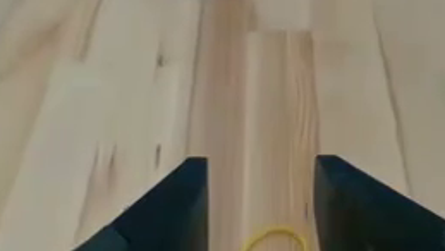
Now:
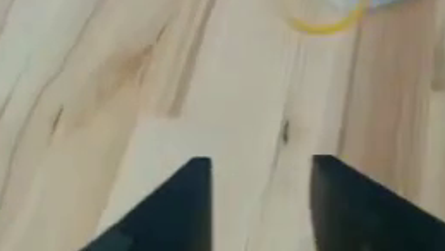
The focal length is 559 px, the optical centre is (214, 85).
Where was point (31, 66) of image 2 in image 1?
out of view
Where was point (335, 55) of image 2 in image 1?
[189, 18]
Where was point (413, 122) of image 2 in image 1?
[239, 48]
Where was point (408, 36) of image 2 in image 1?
[232, 6]
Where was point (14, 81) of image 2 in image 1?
out of view
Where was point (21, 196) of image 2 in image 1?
out of view
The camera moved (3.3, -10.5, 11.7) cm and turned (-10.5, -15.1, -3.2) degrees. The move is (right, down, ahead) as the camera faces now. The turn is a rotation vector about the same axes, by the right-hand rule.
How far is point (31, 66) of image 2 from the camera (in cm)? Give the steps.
Match in image 1: out of view, so can't triangulate
Estimated depth: about 31.0 cm
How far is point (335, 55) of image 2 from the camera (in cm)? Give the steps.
Match in image 1: (189, 18)
Lens distortion: small
Corrected for the turn = (189, 18) rotated by (10.5, 15.1, 3.2) degrees = (348, -90)
Parallax in y = -90 - 55 = -145 px
Pixels from centre = -90 - 85 = -175 px
Depth = (focal length * move down - pixels from centre * move ahead) / parallax = (559 * (-10.5) - (-175) * 11.7) / (-145) = (-5869.5 - (-2047.5)) / (-145) = -3822 / (-145) = 26.4 cm
